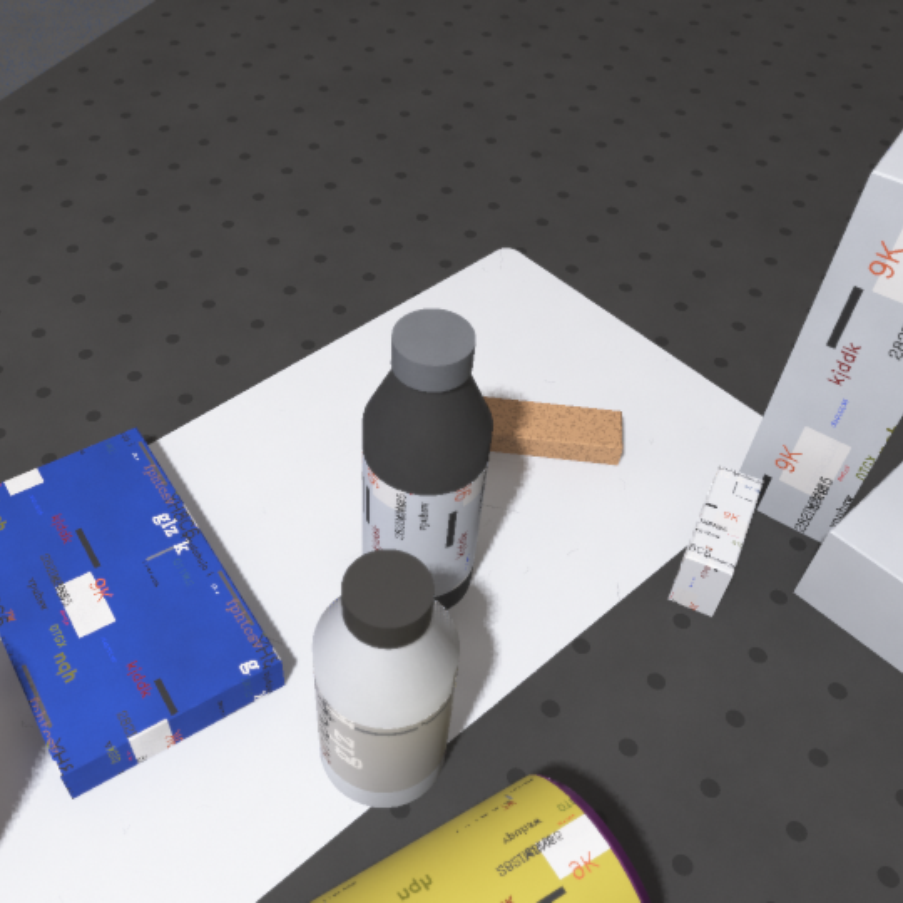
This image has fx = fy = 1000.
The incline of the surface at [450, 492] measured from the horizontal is 89°.
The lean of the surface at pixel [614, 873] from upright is 73°.
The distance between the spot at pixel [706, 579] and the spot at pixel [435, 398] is 16.1 cm.
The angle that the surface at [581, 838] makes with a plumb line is 86°.
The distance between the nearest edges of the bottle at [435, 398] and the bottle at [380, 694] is 3.7 cm.
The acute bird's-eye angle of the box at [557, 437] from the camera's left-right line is 5°.
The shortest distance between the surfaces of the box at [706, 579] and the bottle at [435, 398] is 8.9 cm.
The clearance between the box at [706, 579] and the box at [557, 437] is 4.6 cm.
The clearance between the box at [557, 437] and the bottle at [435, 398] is 5.2 cm.
